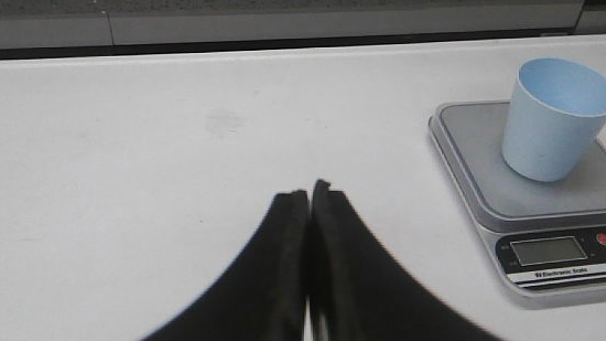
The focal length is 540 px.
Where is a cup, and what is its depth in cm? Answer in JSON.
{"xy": [555, 118], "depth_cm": 40.1}
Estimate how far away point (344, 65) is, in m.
0.638
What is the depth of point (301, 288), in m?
0.093
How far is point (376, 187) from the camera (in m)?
0.488
